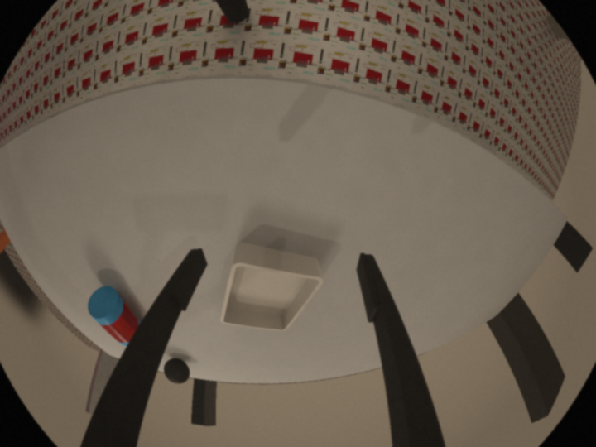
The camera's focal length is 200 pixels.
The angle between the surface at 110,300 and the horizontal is 90 deg.
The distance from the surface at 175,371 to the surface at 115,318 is 21 cm.
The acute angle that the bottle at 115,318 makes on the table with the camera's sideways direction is 82 deg.
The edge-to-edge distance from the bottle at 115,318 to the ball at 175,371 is 11 cm.
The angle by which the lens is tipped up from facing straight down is 36 deg.
